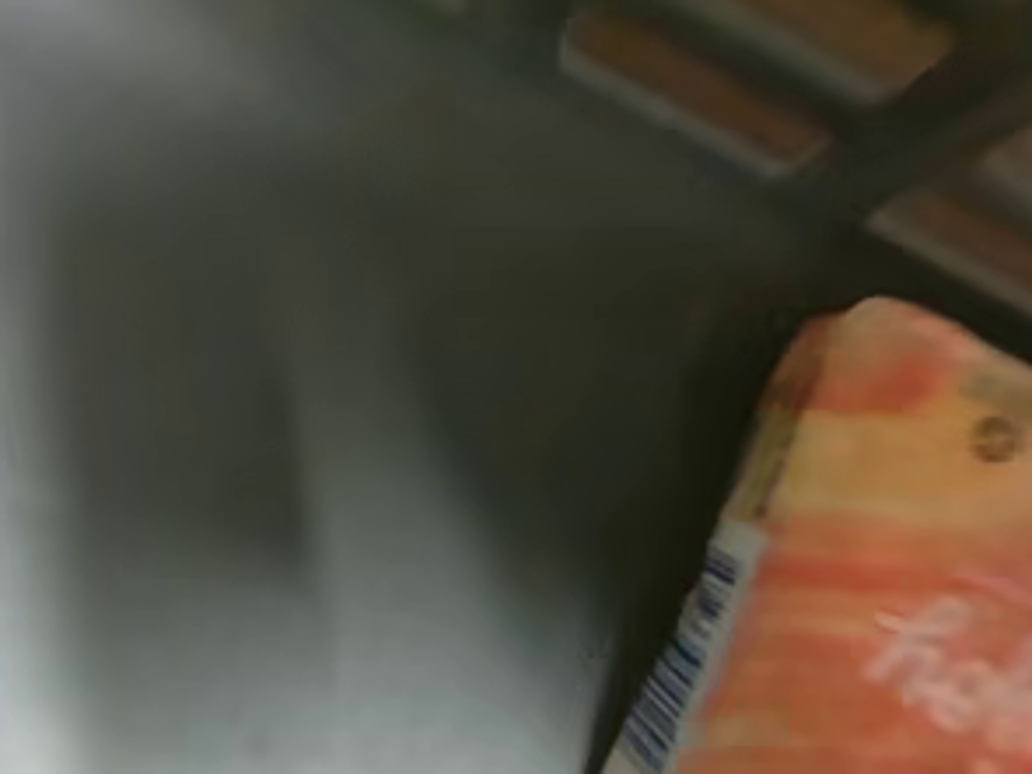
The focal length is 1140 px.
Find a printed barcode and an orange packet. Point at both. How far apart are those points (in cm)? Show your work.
Printed barcode: at (659, 709), depth ≈ 11.8 cm
Orange packet: at (977, 569), depth ≈ 11.1 cm
Difference across the image ≈ 3.4 cm
Depth difference = 11.8 - 11.1 = 0.7 cm
Distance = √(difference across the image² + depth difference²) = √(3.4² + 0.7²) = 3.5 cm
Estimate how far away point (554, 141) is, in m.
0.118
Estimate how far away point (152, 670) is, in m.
0.122
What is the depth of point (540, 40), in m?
0.105
